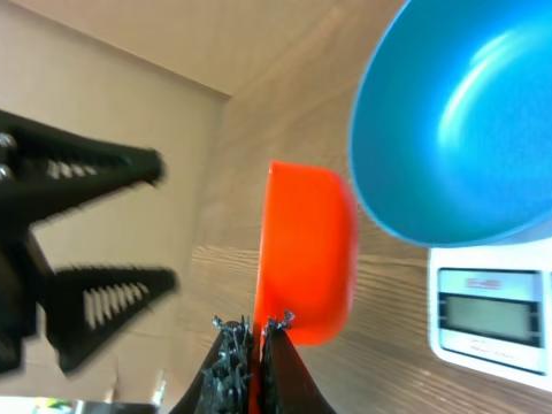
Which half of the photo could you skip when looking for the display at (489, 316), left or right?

left

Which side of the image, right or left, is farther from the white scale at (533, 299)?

left

